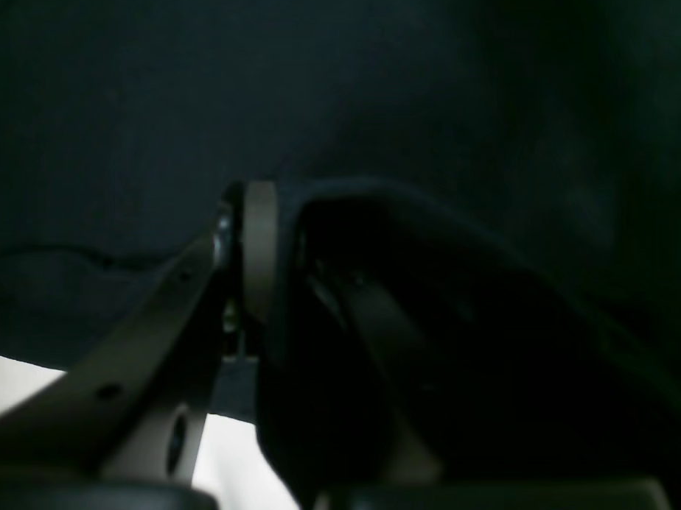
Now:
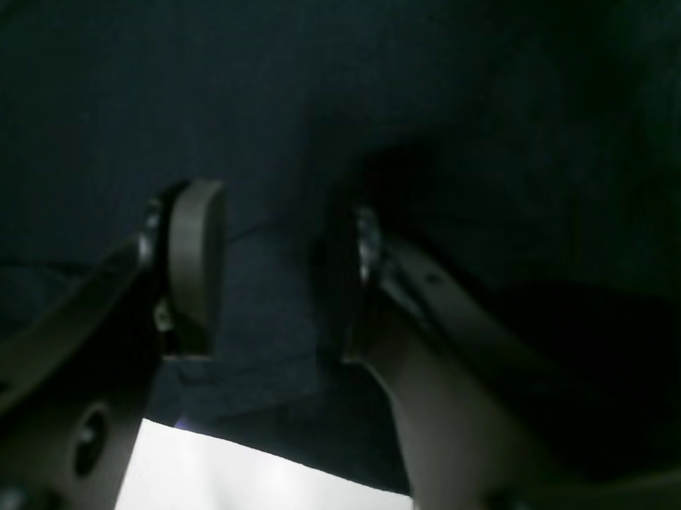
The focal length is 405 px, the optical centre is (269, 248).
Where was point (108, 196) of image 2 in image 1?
[134, 173]
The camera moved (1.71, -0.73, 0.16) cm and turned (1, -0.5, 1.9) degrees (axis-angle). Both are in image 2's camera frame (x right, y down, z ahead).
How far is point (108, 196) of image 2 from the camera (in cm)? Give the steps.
In image 1: (134, 173)
Lens distortion: small
Corrected for the turn = (134, 173) rotated by (-1, 0.5, -1.9) degrees = (136, 185)
Shift in x = 136 - 108 = 28 px
Pixels from centre = 136 - 269 = -133 px
Depth = (focal length * move right - pixels from centre * move ahead) / shift = (405 * 1.71 - (-133) * 0.16) / 28 = (692.55 - (-21.28)) / 28 = 713.83 / 28 = 25.5 cm
